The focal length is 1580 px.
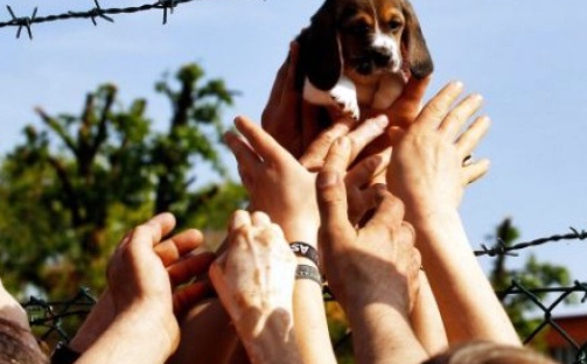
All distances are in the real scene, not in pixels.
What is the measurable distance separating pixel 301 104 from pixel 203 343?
1.59 metres

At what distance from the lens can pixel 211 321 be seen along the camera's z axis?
372 centimetres

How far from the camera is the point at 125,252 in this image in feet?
12.0

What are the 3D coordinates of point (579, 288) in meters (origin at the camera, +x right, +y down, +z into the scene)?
(0.77, 0.29, 4.25)

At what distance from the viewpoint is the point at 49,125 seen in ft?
106

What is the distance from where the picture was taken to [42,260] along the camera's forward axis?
30.9 meters

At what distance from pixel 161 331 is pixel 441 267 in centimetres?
64

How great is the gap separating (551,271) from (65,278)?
8.97m

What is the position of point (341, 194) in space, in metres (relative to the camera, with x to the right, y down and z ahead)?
(0.10, 0.03, 3.33)

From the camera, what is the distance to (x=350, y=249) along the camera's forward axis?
328 cm

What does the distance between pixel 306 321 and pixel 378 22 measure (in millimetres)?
3609

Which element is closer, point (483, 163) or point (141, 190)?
point (483, 163)

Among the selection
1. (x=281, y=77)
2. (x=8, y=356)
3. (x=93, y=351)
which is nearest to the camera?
(x=8, y=356)

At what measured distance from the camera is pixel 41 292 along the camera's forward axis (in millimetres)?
29734

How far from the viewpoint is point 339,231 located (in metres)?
3.31

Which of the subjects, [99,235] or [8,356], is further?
[99,235]

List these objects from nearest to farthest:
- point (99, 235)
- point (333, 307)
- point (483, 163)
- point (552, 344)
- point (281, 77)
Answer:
point (483, 163), point (281, 77), point (333, 307), point (552, 344), point (99, 235)

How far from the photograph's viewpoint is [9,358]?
2724mm

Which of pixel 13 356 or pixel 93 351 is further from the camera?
pixel 93 351

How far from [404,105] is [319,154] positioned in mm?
793

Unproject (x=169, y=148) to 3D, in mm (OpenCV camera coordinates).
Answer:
(-2471, -665, 31624)

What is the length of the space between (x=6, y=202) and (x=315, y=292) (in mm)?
30417

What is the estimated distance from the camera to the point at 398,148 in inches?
142
